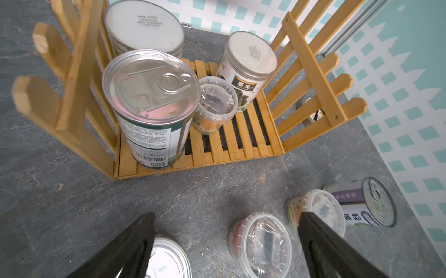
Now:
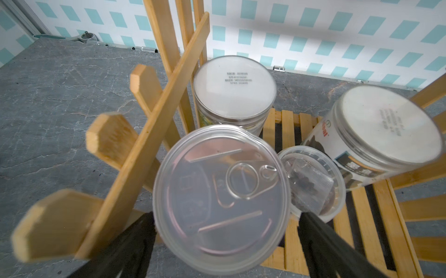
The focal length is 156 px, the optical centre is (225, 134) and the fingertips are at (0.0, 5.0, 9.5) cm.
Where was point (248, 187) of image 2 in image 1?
[174, 87]
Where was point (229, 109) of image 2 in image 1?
[146, 45]
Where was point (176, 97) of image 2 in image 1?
[94, 30]
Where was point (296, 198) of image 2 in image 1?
[211, 108]
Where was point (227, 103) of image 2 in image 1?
[144, 41]
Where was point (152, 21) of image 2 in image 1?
out of view
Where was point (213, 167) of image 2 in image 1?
[146, 77]
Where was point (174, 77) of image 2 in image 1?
[87, 8]
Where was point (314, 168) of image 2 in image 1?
[219, 90]
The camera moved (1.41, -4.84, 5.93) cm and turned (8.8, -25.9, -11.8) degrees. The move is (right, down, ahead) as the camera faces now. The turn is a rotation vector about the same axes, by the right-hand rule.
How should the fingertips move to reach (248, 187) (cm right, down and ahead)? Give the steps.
In image 1: (174, 87)
Lens distortion: small, but non-square pixels can throw off triangulation
Depth ~ 9.0 cm
Right of the camera = (x - centre x) * depth / focal length = (248 - 225) * 9.0 / 156 = 1.3 cm
Down from the camera = (y - centre y) * depth / focal length = (187 - 134) * 9.0 / 156 = 3.1 cm
From the fingertips = (right, down, depth) - fingertips = (1.3, 3.1, 9.0) - (0.0, 5.0, 9.5) = (1.3, -1.9, -0.5) cm
Would the fingertips close on that exact spot? no
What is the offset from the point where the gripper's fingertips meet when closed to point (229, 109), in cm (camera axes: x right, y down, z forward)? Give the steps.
In image 1: (146, 45)
Lens distortion: small, but non-square pixels can throw off triangulation
Depth ~ 14.3 cm
Right of the camera = (x - centre x) * depth / focal length = (229 - 225) * 14.3 / 156 = 0.4 cm
Down from the camera = (y - centre y) * depth / focal length = (109 - 134) * 14.3 / 156 = -2.3 cm
From the fingertips = (right, down, depth) - fingertips = (0.4, -2.3, 14.3) - (0.0, 5.0, 9.5) = (0.4, -7.3, 4.8) cm
Would the fingertips close on that exact spot? no
